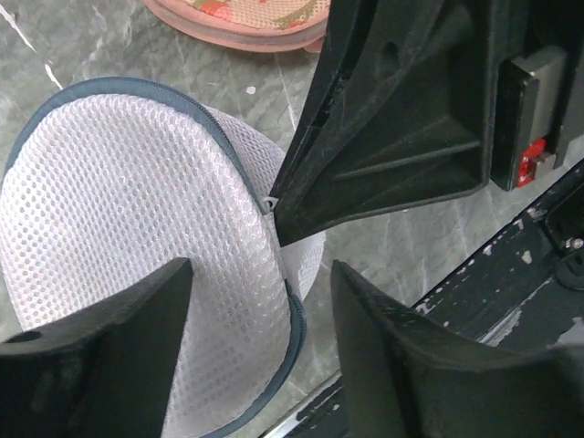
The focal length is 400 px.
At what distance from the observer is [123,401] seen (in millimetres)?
82

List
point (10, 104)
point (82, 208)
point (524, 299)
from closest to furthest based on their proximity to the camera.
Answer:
point (82, 208) → point (10, 104) → point (524, 299)

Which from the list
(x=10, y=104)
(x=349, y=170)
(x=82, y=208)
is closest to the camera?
(x=349, y=170)

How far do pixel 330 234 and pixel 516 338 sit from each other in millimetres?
196

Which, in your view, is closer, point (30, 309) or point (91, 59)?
point (30, 309)

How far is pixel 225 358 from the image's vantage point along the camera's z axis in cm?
14.1

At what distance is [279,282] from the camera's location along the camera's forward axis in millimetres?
136

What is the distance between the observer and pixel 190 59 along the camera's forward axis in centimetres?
29.9

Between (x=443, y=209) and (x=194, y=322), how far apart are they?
268 mm

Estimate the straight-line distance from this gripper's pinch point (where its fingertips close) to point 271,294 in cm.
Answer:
1.7

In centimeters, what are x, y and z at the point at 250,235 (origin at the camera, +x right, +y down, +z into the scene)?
(-1.4, 0.6, 13.5)

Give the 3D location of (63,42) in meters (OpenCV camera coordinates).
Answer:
(-0.166, -0.128, 0.278)

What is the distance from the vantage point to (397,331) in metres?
0.082

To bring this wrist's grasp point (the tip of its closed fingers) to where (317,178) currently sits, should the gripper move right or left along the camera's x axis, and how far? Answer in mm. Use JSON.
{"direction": "right", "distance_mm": 20}

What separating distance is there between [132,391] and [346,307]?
0.059m

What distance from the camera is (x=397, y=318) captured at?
0.090 m

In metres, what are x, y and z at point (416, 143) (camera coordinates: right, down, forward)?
(0.041, -0.025, 0.130)

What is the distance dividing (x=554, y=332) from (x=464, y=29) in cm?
36.5

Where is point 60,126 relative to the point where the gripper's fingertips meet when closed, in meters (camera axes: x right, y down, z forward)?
(-0.082, -0.056, 0.006)

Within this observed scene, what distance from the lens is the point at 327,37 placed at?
126 millimetres

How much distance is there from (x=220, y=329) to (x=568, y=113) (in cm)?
12.7

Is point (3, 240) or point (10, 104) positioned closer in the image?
point (3, 240)

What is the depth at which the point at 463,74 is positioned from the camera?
0.366 feet

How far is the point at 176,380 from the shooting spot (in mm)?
148

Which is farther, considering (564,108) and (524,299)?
(524,299)

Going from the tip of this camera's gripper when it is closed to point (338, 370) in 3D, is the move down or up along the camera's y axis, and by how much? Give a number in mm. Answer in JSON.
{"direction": "down", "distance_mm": 106}
